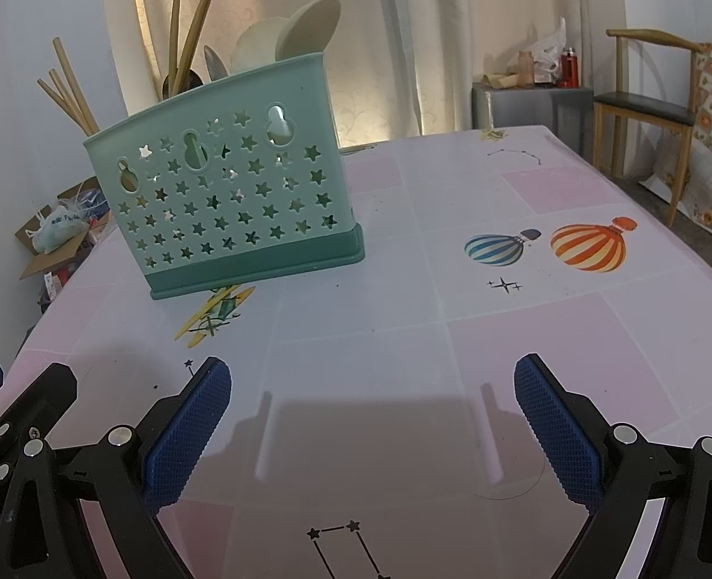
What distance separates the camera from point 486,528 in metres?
0.10

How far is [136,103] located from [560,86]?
5.620ft

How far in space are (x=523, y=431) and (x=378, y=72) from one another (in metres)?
1.50

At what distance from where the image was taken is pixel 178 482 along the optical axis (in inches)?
2.88

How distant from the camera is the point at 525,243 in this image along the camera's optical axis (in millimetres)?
230

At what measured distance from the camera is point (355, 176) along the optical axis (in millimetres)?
384

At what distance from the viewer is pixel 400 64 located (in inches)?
49.53

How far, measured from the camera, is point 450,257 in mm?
235

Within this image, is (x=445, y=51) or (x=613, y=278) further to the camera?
(x=445, y=51)

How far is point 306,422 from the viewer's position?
0.16 m

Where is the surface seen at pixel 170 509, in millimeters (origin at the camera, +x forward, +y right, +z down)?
(124, -87, 104)

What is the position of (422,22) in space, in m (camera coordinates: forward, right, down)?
(1.111, 0.257, -1.070)

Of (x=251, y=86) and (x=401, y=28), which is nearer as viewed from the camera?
(x=251, y=86)

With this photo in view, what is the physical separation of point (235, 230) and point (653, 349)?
269 millimetres

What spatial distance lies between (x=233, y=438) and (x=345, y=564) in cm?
8.1

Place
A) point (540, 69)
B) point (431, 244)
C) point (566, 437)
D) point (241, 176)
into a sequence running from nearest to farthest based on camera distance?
point (566, 437) < point (241, 176) < point (431, 244) < point (540, 69)

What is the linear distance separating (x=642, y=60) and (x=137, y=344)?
1812 millimetres

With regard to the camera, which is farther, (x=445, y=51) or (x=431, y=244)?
(x=445, y=51)

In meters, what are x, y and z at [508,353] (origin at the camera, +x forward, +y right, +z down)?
(0.164, 0.075, 0.033)

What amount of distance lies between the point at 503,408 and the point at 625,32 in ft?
5.12

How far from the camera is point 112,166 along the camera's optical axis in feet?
0.64

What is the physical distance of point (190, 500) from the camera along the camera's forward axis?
0.13 metres

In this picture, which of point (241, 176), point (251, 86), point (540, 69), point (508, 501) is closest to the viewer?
point (508, 501)
